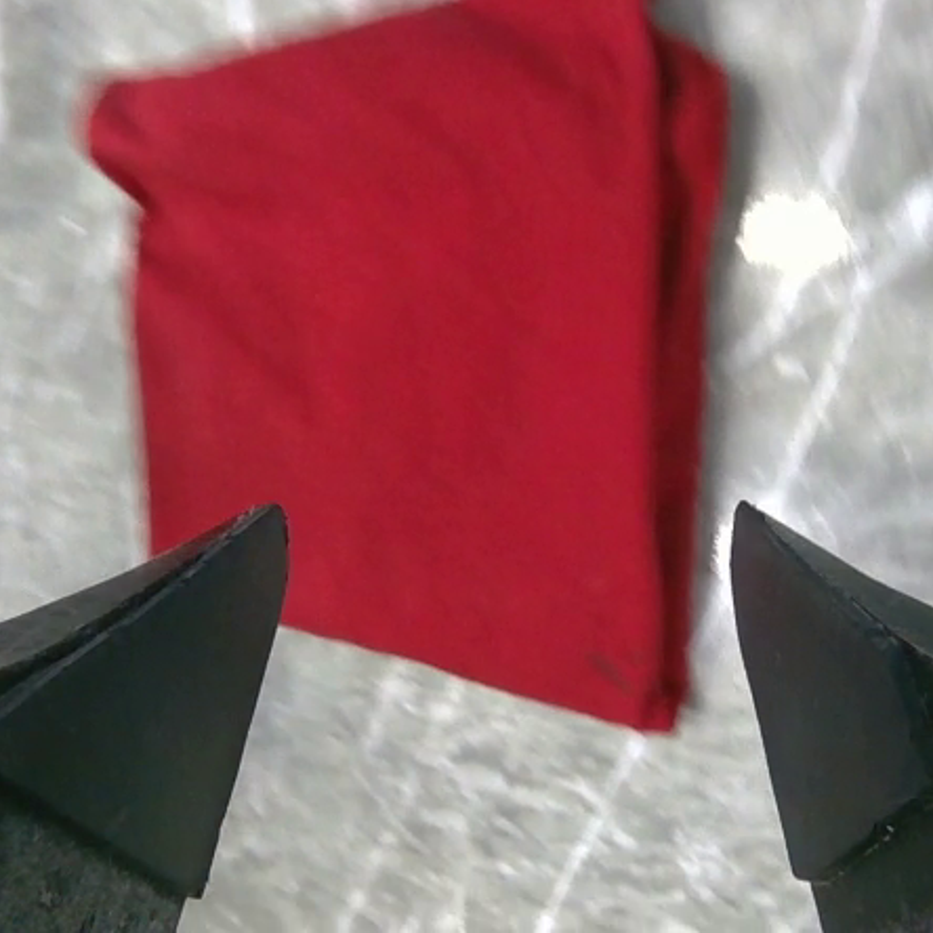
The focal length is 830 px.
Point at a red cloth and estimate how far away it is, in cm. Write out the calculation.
Position in the image: (425, 223)
Endpoints: (392, 17), (496, 686)
Apparent span = √((496 − 392)² + (686 − 17)²) = 677 px
Physical span ≈ 23.4 cm
Distance from the camera = focal length × physical span / apparent span = 830 × 23.4 / 677 = 28.7 cm
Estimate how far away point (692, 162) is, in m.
0.234
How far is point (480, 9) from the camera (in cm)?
25.3
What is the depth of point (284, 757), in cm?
40.7
